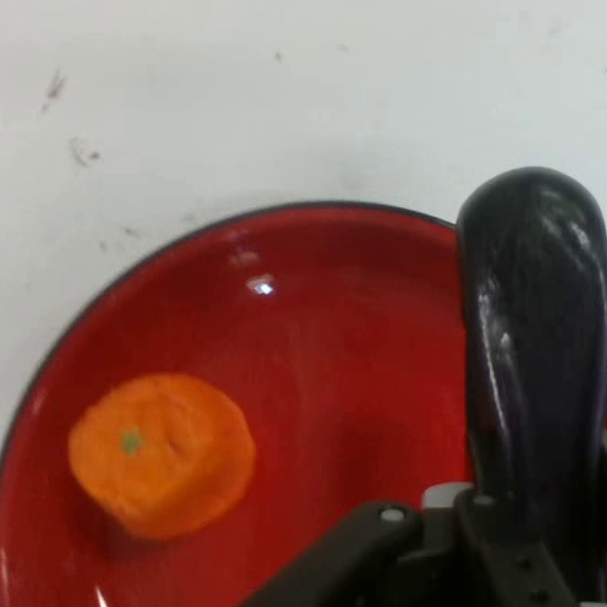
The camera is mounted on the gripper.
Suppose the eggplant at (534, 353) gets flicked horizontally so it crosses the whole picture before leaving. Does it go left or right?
Left.
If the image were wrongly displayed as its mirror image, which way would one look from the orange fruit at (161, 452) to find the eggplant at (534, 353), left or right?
Left.
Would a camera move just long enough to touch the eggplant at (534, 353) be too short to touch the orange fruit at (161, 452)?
Yes.
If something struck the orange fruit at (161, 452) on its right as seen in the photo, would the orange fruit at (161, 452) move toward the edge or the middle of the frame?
The edge.
